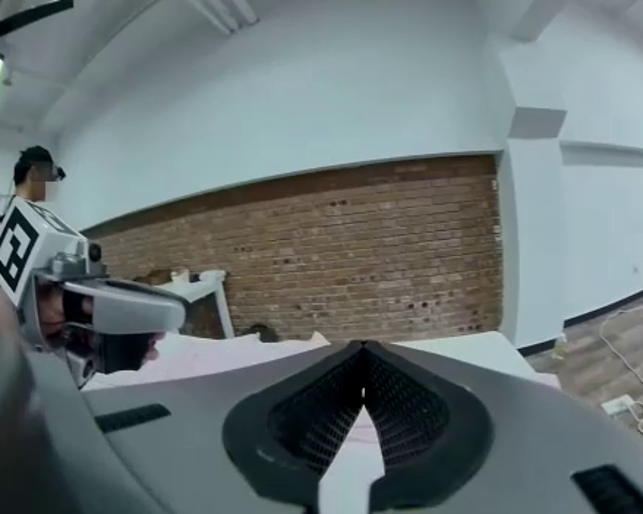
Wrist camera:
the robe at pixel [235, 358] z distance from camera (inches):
21.1
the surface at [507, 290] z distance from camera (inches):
46.2
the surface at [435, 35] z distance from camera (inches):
36.7
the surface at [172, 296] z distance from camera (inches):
6.8
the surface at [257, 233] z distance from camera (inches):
63.5
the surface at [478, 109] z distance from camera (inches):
38.4
